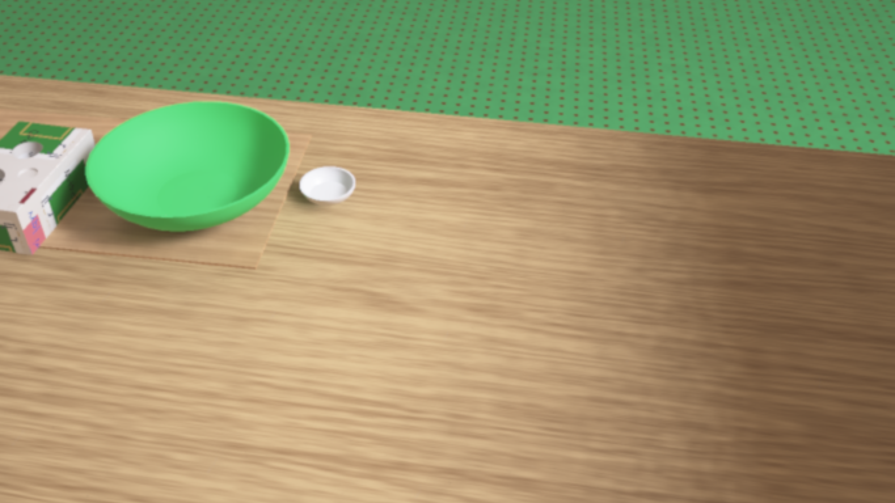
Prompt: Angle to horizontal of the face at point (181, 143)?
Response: 41°

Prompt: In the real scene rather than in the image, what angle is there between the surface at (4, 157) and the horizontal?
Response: 0°

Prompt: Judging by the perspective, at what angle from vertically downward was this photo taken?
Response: 48°

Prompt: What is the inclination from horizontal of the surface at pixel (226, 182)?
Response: 0°

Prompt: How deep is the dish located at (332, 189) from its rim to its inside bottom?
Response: 13mm

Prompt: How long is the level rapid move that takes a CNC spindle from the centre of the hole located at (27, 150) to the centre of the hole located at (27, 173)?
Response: 41mm

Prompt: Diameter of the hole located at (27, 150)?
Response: 29mm

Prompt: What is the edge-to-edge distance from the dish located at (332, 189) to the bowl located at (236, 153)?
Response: 25mm

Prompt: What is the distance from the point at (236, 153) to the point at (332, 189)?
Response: 114mm

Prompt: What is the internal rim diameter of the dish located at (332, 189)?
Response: 53mm

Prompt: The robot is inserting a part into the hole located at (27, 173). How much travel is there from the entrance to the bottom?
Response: 3mm

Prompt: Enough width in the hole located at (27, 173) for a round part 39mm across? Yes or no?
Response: No

